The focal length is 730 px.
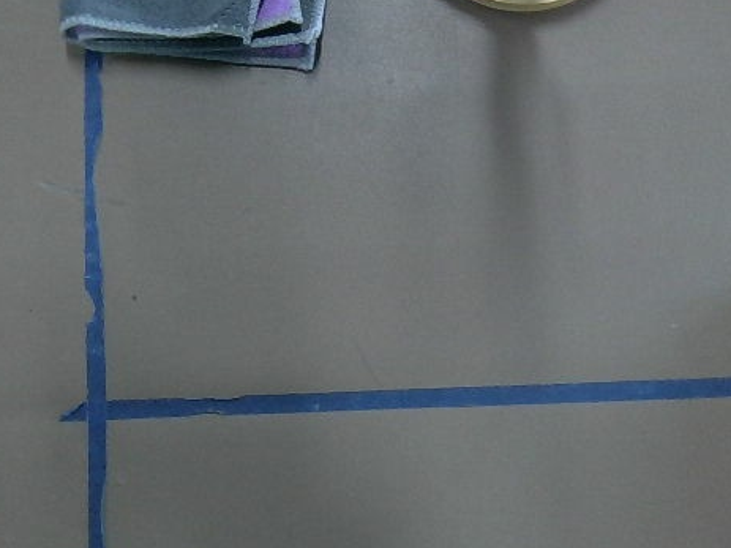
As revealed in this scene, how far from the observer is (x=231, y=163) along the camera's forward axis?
0.38m

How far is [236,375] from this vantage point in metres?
0.37

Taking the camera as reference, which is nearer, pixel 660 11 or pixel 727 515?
pixel 727 515

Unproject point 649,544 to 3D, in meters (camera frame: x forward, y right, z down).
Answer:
(0.364, 0.144, 0.136)

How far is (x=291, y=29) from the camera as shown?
14.88 inches

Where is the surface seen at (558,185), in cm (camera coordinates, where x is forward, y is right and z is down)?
(38.1, 10.0, -4.6)

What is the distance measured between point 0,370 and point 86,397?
0.05 m

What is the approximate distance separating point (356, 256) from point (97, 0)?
7.21 inches

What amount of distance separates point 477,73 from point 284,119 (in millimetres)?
103

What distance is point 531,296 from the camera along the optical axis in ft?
1.23

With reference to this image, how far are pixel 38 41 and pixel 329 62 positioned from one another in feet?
0.51

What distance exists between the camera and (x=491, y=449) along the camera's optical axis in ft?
1.21

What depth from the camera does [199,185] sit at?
383 mm

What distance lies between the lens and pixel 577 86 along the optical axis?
38.6cm

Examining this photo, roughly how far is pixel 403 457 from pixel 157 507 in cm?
12.9

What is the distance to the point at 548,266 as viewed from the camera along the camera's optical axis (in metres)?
0.38

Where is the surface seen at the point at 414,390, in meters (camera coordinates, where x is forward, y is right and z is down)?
(0.372, 0.025, 0.060)

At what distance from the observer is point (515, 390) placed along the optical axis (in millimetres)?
372

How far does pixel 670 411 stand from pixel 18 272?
1.128 feet
